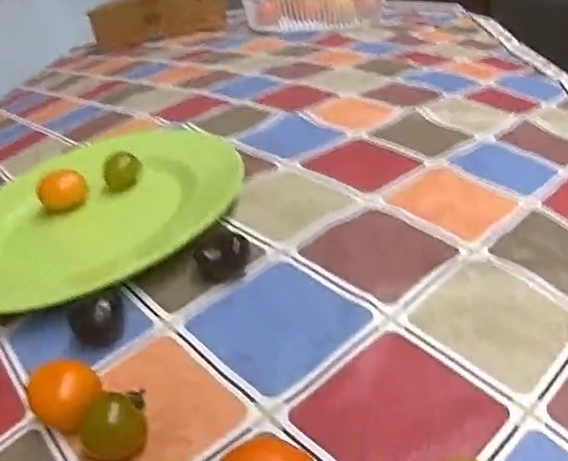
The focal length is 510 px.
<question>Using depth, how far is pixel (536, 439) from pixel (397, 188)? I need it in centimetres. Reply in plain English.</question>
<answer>The straight-line distance between pixel (536, 439) and pixel (397, 188) is 19.2 cm.</answer>
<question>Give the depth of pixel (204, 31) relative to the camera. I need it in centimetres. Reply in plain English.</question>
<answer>From the lens, pixel (204, 31) is about 91.9 cm away.</answer>
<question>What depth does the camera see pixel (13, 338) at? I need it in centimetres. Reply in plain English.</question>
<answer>Relative to the camera, pixel (13, 338) sits at a depth of 24.5 cm.</answer>
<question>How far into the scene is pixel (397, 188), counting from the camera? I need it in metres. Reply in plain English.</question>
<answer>In camera coordinates, pixel (397, 188) has a depth of 0.326 m.</answer>
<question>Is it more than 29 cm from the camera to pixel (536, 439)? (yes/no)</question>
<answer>No.</answer>
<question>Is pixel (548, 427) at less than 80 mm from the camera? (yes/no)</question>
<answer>No.</answer>
